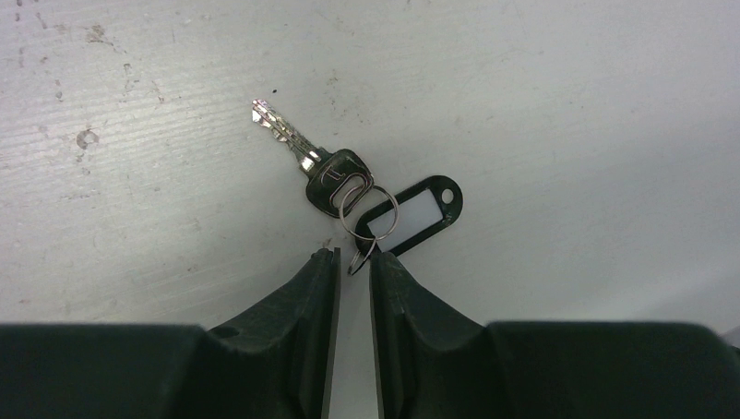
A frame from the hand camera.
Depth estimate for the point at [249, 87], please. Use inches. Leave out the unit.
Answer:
5.6
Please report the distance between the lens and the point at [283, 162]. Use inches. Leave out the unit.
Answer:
5.8
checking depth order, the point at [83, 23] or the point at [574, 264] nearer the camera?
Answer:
point at [83, 23]
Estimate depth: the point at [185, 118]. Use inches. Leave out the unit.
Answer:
5.4
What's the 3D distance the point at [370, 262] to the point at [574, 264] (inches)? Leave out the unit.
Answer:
4.0
